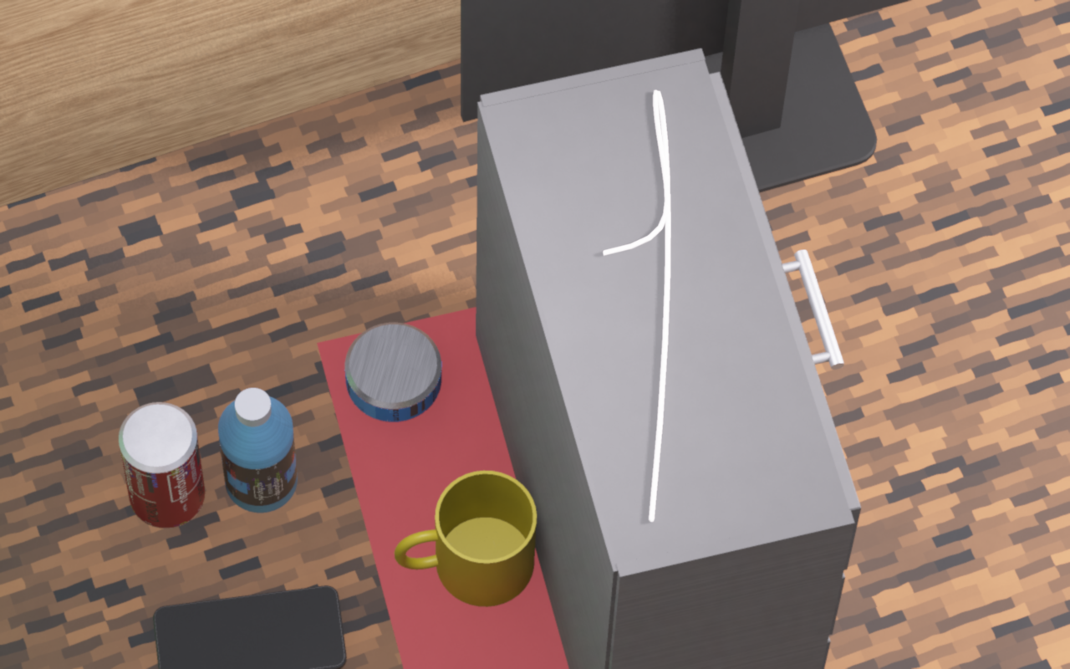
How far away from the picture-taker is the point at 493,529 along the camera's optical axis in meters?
3.270

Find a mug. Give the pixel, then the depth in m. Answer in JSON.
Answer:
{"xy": [480, 539], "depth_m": 3.266}

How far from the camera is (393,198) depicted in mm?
3423

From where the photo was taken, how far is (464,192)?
11.244 ft

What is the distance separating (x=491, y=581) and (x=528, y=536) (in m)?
0.056

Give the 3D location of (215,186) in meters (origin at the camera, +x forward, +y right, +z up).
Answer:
(3.426, -0.290, 0.135)

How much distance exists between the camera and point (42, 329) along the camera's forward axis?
11.011 ft

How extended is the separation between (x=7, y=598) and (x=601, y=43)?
0.701 m

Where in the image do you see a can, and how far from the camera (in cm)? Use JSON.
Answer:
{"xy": [162, 465], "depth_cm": 316.3}

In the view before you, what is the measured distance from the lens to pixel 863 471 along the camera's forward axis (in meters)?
3.307

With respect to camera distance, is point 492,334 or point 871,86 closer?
point 492,334

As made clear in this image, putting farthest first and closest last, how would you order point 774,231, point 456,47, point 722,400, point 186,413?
1. point 456,47
2. point 774,231
3. point 186,413
4. point 722,400

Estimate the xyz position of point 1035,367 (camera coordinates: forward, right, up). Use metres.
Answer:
(3.357, 0.445, -0.029)

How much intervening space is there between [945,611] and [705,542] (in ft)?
1.591

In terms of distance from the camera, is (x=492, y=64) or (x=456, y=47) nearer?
(x=492, y=64)

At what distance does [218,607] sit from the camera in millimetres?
3229

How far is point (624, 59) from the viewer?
3.307 metres

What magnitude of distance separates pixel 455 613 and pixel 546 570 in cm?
8.8

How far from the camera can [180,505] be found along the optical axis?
10.604ft
